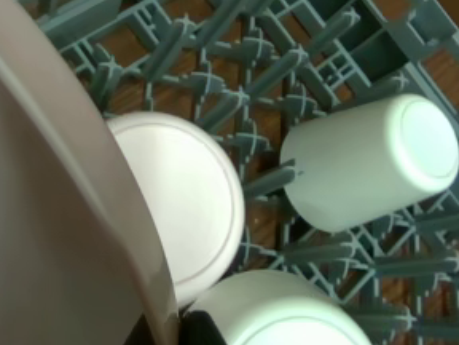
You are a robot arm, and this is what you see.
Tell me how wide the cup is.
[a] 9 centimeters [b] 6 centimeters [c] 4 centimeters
b
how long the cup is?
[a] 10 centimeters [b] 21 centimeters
a
